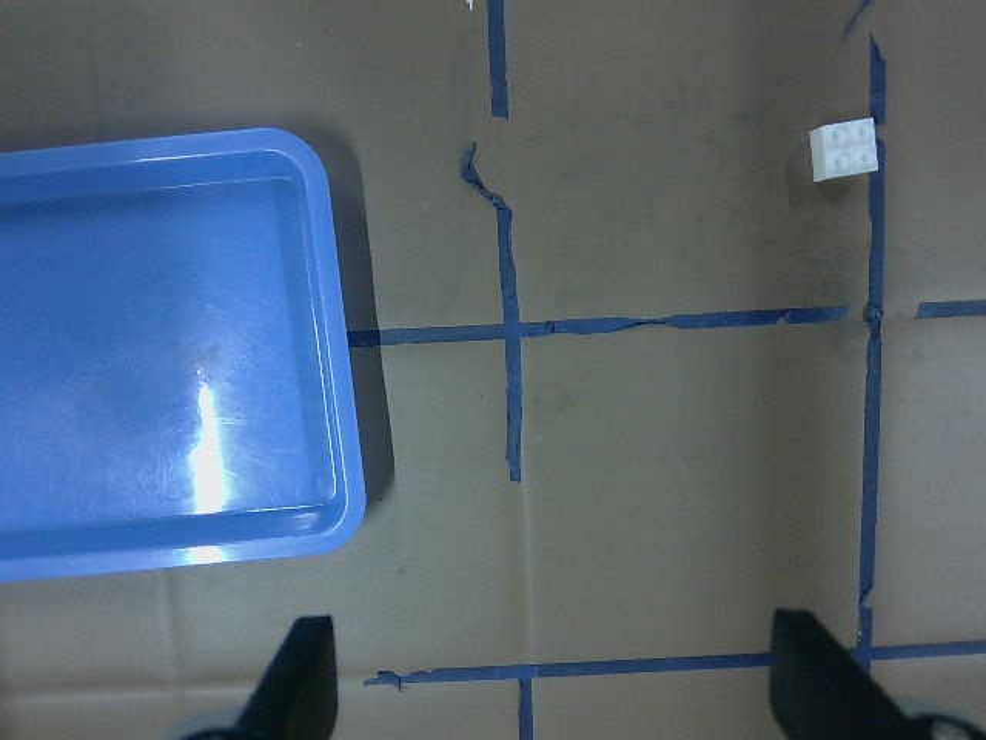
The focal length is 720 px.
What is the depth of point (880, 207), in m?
0.460
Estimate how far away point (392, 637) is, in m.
0.500
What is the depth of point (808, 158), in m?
0.455
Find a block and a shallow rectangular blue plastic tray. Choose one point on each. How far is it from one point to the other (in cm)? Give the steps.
Block: pixel (843, 147), depth: about 43.4 cm
Shallow rectangular blue plastic tray: pixel (179, 430), depth: about 47.8 cm
Offset in the image plane: about 45.7 cm
Depth offset = 47.8 - 43.4 = 4.4 cm
Straight-line distance = sqrt(offset in the image plane^2 + depth offset^2) = sqrt(45.7^2 + 4.4^2) = 45.9 cm
